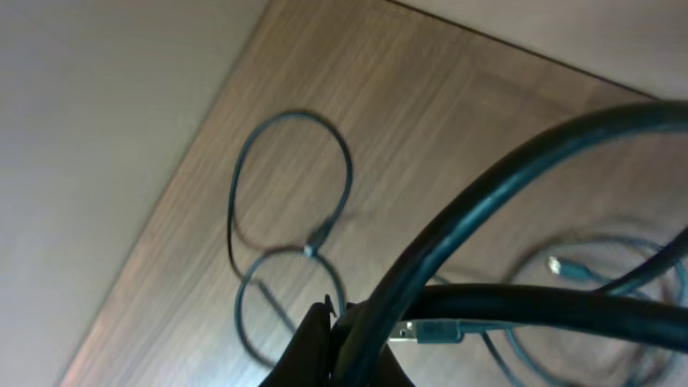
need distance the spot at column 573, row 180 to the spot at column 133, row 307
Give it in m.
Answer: about 0.55 meters
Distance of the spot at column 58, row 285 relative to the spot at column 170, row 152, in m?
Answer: about 0.22 meters
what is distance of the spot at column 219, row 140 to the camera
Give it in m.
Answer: about 0.46 meters
